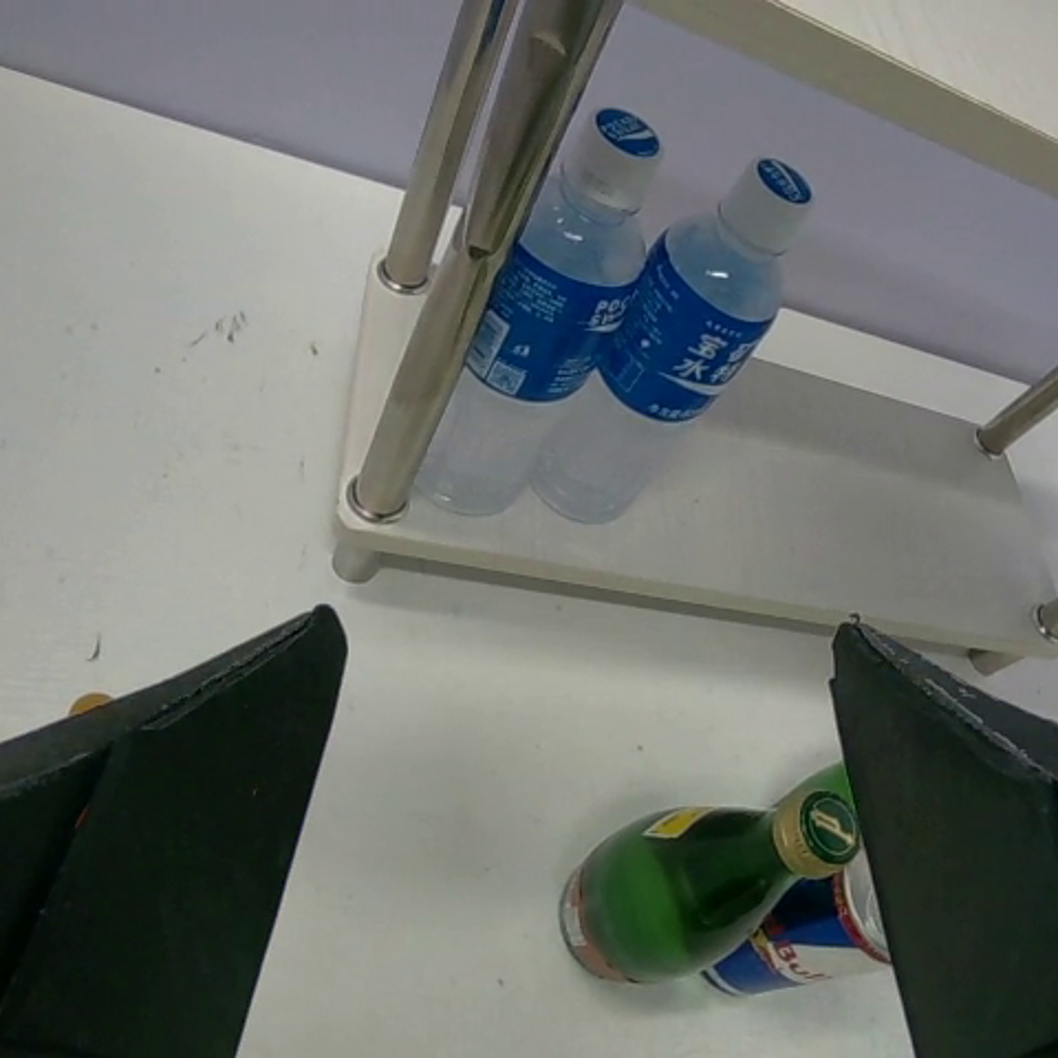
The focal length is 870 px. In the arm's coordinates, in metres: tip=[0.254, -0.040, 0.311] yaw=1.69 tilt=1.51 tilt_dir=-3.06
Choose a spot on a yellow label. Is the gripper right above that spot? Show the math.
Yellow label: pixel (673, 825)
Where the gripper would land: (317, 937)
Error right in the image ≈ 0.121 m
Error up in the image ≈ 0.037 m
Image right, in the arm's axes = (cos(yaw), sin(yaw)) = (cos(1.69), sin(1.69)) = (-0.119, 0.993)
Image up, in the arm's axes = (-sin(yaw), cos(yaw)) = (-0.993, -0.119)
Move = error right × image right + error up × image up = 0.121 × (-0.119, 0.993) + 0.037 × (-0.993, -0.119) = (-0.051, 0.116) m
Goal = tip + move = (0.254, -0.040) + (-0.051, 0.116) = (0.203, 0.076) m
Distance to move = √((-0.051)² + 0.116²) = 0.127 m
Lined up (within 0.02 m)? 0.127 ≥ 0.02, so no
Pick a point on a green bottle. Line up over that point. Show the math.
Green bottle: pixel (682, 882)
Where the gripper would land: (317, 937)
Error right in the image ≈ 0.120 m
Error up in the image ≈ 0.012 m
Image right, in the arm's axes = (cos(yaw), sin(yaw)) = (cos(1.69), sin(1.69)) = (-0.119, 0.993)
Image up, in the arm's axes = (-sin(yaw), cos(yaw)) = (-0.993, -0.119)
Move = error right × image right + error up × image up = 0.120 × (-0.119, 0.993) + 0.012 × (-0.993, -0.119) = (-0.026, 0.118) m
Goal = tip + move = (0.254, -0.040) + (-0.026, 0.118) = (0.228, 0.078) m
Distance to move = √((-0.026)² + 0.118²) = 0.121 m
Lined up already (within 0.02 m)? 0.121 ≥ 0.02, so no
